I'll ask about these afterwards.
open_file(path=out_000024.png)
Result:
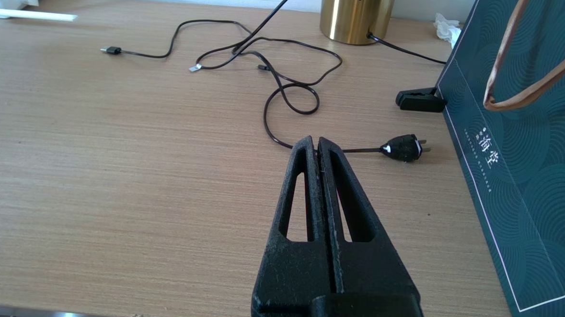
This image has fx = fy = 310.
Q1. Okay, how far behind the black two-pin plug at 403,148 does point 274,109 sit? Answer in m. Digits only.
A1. 0.073

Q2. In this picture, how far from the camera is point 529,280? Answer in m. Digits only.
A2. 0.233

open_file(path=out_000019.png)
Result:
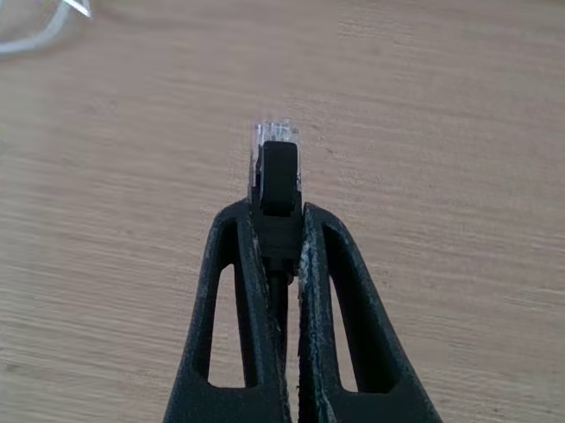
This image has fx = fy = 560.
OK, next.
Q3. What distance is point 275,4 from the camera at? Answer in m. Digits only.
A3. 0.323

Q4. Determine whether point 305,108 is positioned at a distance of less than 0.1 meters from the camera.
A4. No

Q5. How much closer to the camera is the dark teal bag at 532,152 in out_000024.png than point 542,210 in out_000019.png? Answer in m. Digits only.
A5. 0.049

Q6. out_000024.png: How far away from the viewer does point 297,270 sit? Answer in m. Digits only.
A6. 0.073

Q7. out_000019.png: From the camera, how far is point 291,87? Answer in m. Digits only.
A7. 0.303

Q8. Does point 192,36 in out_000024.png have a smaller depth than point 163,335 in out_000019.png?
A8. No

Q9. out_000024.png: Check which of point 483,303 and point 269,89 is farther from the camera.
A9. point 269,89

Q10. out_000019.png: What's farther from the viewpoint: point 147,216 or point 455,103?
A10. point 455,103

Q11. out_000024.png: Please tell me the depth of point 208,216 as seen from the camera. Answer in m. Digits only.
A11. 0.305

